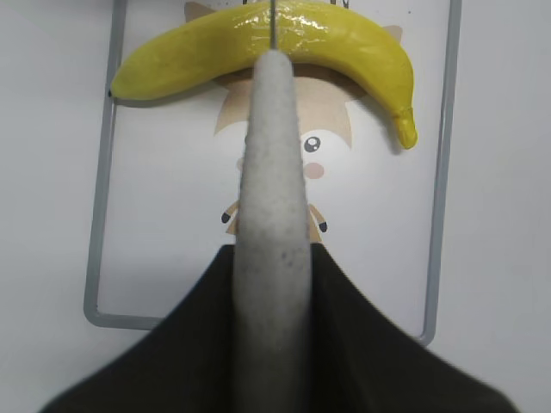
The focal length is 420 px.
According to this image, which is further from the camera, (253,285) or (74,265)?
(74,265)

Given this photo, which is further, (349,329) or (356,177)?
(356,177)

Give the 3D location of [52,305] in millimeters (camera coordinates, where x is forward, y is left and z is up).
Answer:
(271, 143, -73)

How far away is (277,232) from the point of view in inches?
3.68

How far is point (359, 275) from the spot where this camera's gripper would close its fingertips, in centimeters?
16.5

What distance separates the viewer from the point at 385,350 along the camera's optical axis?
70mm

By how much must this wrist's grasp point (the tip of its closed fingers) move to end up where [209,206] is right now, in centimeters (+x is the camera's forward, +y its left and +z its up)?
(14.9, 4.2, 1.5)

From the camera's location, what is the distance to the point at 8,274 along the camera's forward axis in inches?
10.61

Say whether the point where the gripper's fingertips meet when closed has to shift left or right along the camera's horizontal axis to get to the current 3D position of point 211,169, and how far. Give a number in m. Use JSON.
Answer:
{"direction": "left", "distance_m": 0.041}

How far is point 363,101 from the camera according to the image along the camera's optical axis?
0.899 ft

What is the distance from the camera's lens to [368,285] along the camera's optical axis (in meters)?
0.274

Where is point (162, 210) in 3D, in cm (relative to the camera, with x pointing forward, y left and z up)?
(26.9, 7.3, -1.3)

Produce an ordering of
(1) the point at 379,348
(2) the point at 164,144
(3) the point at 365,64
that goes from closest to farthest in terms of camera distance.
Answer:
(1) the point at 379,348 → (3) the point at 365,64 → (2) the point at 164,144

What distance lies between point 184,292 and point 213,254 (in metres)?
0.031

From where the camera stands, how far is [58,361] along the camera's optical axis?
27.1 centimetres

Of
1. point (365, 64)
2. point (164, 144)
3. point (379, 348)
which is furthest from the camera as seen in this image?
point (164, 144)

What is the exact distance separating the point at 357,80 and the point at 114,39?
156 millimetres

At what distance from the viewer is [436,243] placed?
276 millimetres

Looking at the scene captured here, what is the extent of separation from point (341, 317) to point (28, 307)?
259 millimetres

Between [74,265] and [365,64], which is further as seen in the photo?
[74,265]

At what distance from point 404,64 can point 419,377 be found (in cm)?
21.6

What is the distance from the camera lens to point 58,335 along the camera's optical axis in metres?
0.271

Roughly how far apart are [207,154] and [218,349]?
20.4 centimetres

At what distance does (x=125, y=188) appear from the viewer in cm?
26.9

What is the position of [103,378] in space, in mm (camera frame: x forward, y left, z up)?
(63, 26, -28)

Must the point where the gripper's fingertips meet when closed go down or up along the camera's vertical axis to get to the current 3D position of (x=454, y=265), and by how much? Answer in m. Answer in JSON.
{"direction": "down", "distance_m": 0.024}
